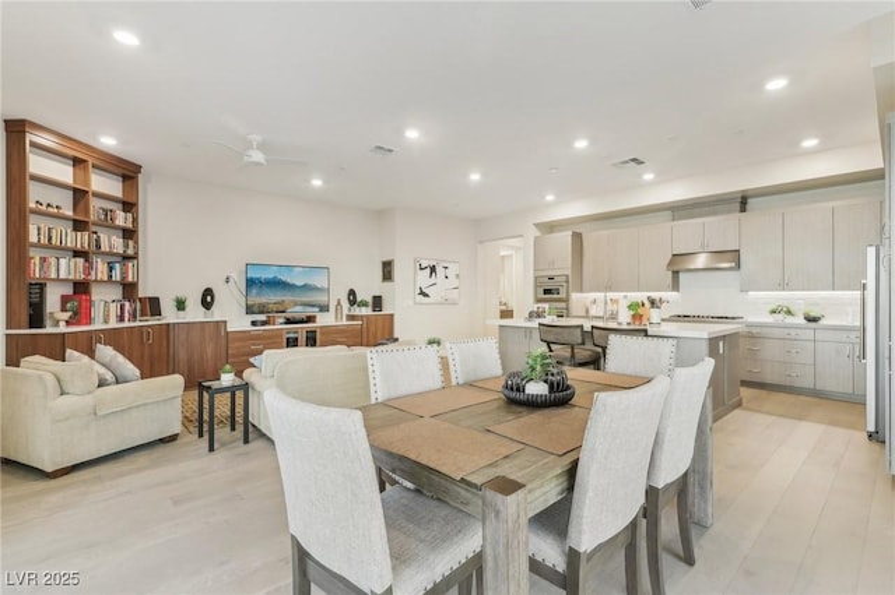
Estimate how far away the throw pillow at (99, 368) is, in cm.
328.2
